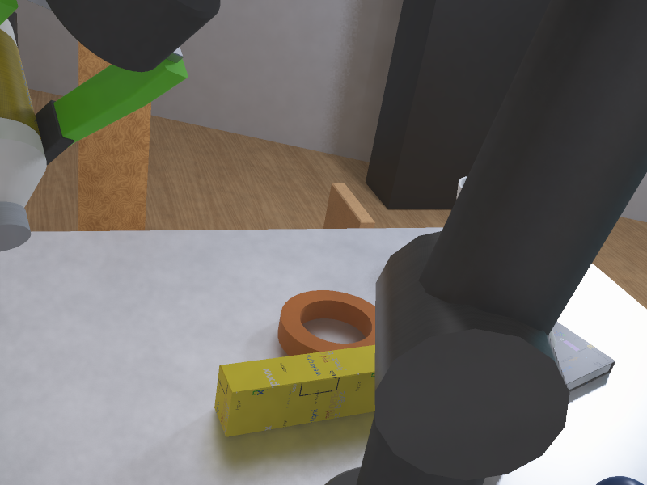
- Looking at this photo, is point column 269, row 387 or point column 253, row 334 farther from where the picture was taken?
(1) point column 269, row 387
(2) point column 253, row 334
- (2) point column 253, row 334
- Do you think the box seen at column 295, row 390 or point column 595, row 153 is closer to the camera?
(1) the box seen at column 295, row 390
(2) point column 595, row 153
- (2) point column 595, row 153
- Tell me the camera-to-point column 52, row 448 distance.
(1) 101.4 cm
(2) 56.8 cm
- (2) 56.8 cm
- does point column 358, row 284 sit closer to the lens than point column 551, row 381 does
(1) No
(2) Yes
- (1) No
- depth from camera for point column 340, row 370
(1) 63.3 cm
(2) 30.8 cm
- (1) 63.3 cm
